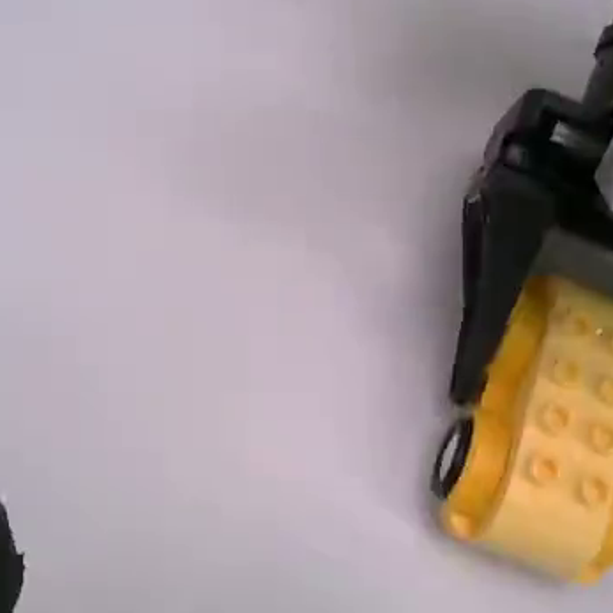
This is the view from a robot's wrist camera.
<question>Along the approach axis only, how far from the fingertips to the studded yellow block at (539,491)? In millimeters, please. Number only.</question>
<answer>85</answer>
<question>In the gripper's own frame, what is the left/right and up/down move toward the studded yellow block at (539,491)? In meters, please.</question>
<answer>0.056 to the right; 0.071 down</answer>
